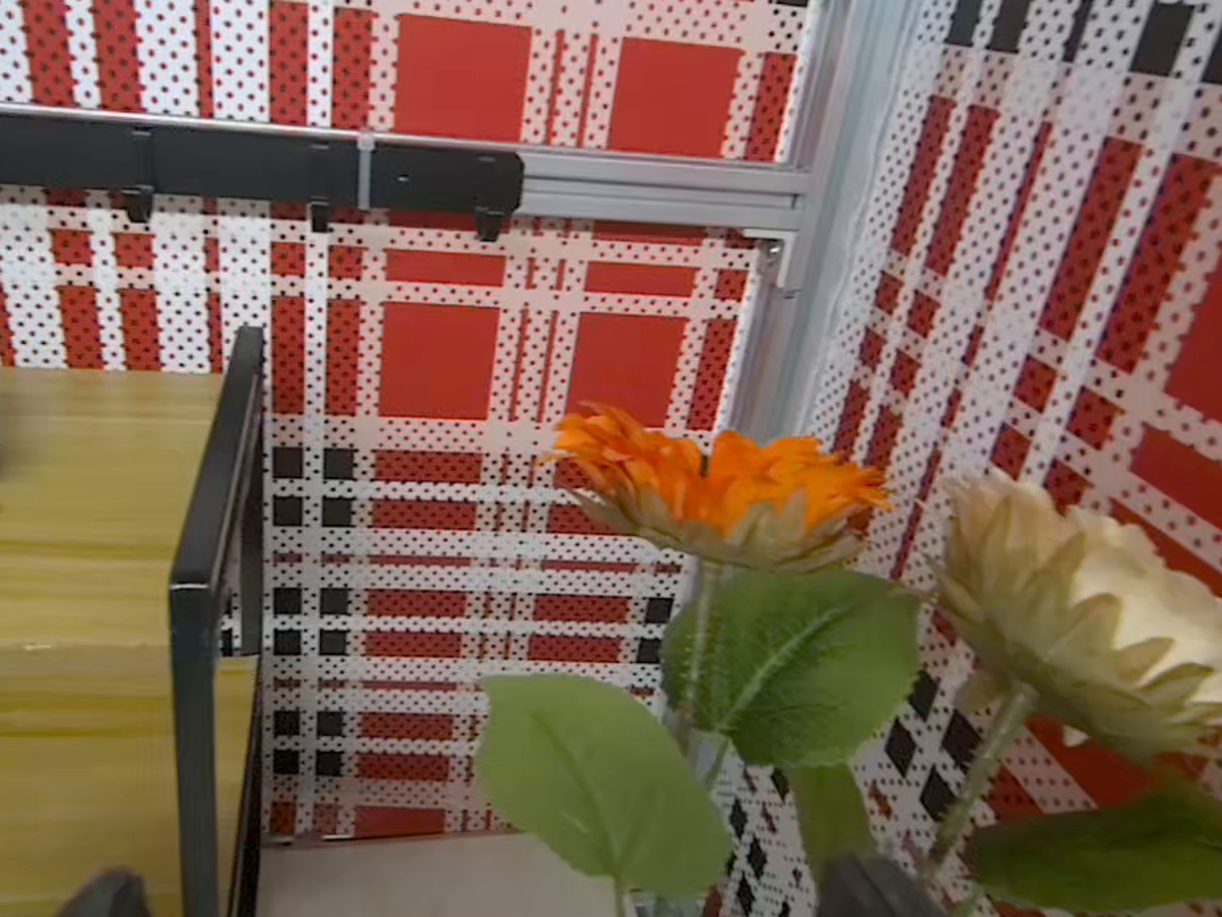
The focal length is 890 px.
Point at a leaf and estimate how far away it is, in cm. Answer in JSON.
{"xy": [583, 773], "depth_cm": 25.0}
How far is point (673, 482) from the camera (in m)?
0.241
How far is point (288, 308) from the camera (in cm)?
49.9
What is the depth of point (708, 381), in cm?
55.7
